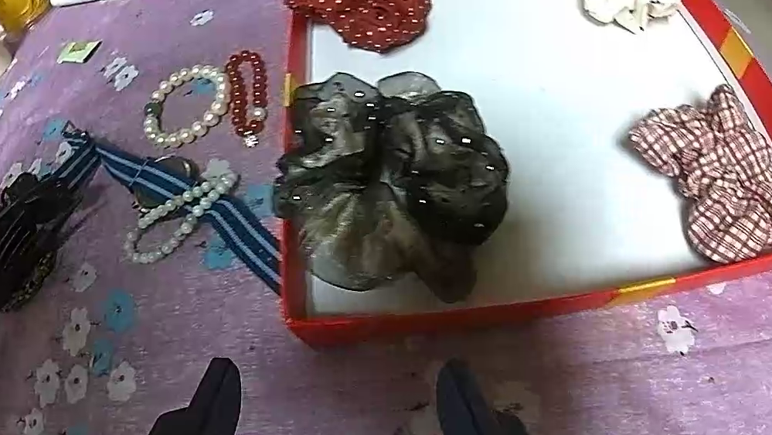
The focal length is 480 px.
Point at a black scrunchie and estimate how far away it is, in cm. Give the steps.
Pixel: (394, 176)
Edge pixels: (279, 168), (506, 196)
Span in pixels = sqrt((506 - 279)^2 + (196 - 168)^2) = 229 px
Real span: about 9.0 cm
Depth = focal length * real span / span in pixels = 480 * 9.0 / 229 = 18.9 cm
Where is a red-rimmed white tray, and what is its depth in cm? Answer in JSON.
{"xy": [592, 231], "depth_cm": 19.0}
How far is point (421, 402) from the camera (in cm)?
18.1
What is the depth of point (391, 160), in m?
0.177
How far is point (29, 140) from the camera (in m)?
0.344
